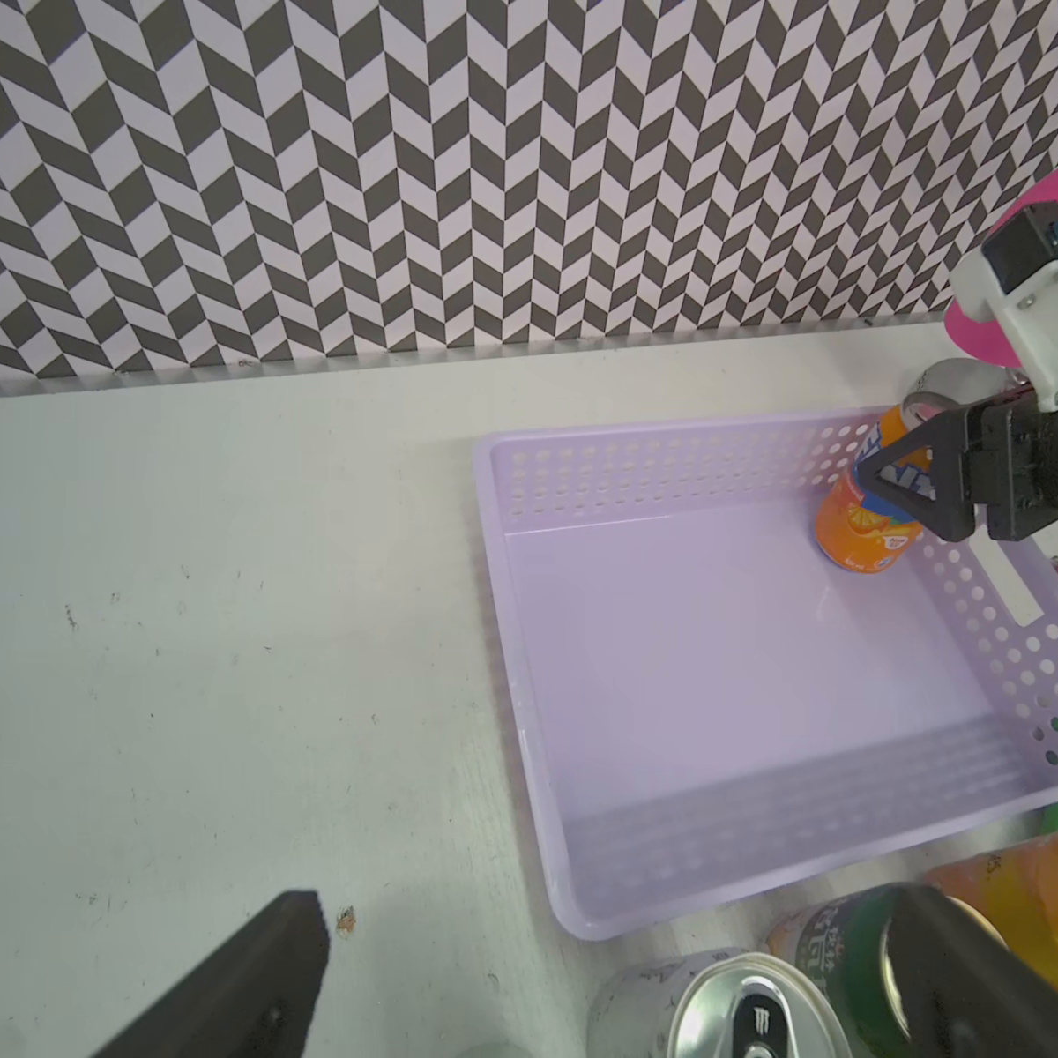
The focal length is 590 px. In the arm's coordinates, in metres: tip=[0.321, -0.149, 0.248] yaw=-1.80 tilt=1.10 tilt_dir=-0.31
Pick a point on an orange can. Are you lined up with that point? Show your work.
Orange can: at (858, 540)
Going straight down, the gripper lands at: (504, 982)
Gap right in the image ≈ 0.234 m
Gap up in the image ≈ 0.250 m
Image right, in the arm's axes = (cos(yaw), sin(yaw)) = (cos(-1.80), sin(-1.80)) = (-0.227, -0.974)
Image up, in the arm's axes = (-sin(yaw), cos(yaw)) = (0.974, -0.227)
Move = gap right · image right + gap up · image up = 0.234 · (-0.227, -0.974) + 0.250 · (0.974, -0.227) = (0.190, -0.285) m
Target = tip + move = (0.321, -0.149) + (0.190, -0.285) = (0.511, -0.434) m
Distance to move = √(0.190² + (-0.285)²) = 0.343 m
Lined up (within 0.02 m)? 0.343 ≥ 0.02, so no
